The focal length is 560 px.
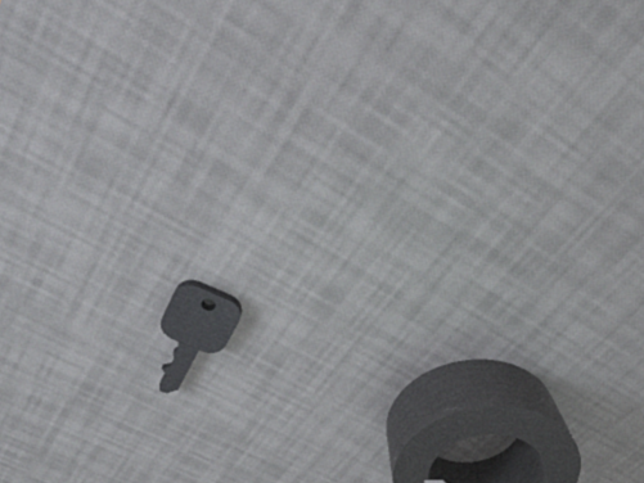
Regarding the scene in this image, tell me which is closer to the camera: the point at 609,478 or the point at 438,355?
the point at 438,355

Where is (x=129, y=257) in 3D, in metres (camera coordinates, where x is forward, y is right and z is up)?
(0.148, -0.051, -0.004)

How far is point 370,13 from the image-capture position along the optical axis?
120mm

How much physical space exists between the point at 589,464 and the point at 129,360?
5.83 inches

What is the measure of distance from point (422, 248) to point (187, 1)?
0.265 ft

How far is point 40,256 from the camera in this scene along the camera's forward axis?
0.148 meters

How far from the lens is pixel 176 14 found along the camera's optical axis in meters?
0.121

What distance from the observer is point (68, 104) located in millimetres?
129

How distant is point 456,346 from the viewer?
16.1 cm

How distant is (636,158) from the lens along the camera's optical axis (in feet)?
0.444

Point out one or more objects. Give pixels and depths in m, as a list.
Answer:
- key (196,326): 0.154 m

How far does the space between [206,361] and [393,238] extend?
66mm

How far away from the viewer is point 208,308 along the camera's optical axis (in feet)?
0.500

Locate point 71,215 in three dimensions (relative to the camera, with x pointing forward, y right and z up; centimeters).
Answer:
(14.2, -6.4, 0.7)

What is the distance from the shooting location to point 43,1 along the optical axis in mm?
119
